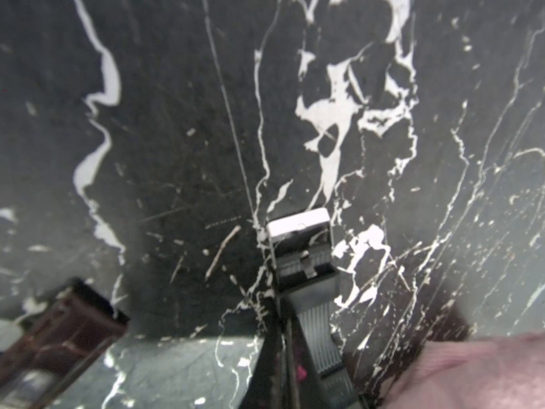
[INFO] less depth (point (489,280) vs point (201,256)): point (201,256)
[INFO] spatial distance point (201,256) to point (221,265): 0.7 centimetres
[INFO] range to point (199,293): 7.4 centimetres
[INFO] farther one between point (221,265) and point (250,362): point (250,362)
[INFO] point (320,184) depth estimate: 7.7 centimetres
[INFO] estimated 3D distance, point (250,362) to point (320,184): 7.4 centimetres
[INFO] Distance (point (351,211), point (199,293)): 5.9 centimetres
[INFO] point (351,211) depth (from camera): 8.6 centimetres
